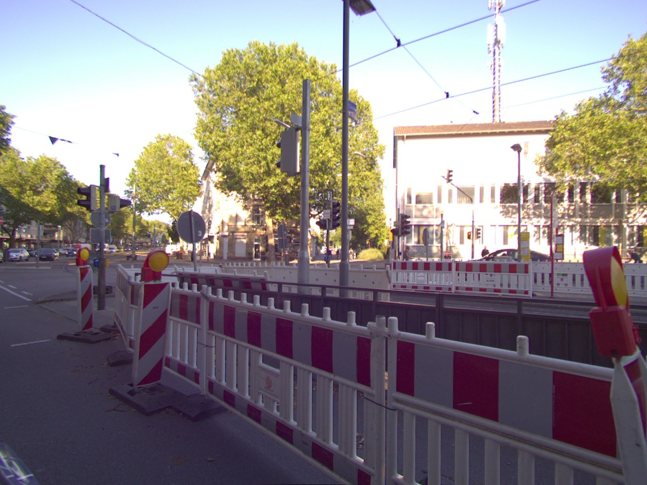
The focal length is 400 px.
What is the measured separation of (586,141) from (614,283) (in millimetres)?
19283

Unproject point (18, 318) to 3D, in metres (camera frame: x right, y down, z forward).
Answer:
(-6.49, 1.57, 8.39)

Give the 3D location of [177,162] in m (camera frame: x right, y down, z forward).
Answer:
(-22.17, -11.83, 60.62)

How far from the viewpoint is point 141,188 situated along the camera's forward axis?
5894cm

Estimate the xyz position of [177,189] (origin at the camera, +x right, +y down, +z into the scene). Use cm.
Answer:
(-2055, -721, 5621)

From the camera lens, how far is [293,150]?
17.4 feet

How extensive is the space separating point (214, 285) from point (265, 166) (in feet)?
97.8

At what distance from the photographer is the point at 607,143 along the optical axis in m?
25.3

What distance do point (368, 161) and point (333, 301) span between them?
134ft

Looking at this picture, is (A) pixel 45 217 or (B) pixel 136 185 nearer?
(B) pixel 136 185

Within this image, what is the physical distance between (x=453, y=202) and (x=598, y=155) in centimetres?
1247

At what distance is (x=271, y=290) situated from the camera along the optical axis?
17.3 ft

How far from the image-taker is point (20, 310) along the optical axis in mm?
9467

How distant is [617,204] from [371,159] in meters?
24.5

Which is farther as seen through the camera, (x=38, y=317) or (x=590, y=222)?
(x=590, y=222)

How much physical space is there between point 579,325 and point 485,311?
203cm

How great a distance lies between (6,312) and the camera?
912 centimetres

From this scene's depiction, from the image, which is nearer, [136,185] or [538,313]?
[538,313]

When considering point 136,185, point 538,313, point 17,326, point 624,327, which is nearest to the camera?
point 17,326

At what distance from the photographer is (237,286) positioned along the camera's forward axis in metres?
5.77

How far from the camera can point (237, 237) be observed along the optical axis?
53.6 meters

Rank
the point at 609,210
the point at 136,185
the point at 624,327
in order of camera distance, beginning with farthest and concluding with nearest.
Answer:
1. the point at 136,185
2. the point at 609,210
3. the point at 624,327

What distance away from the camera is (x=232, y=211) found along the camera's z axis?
5371cm
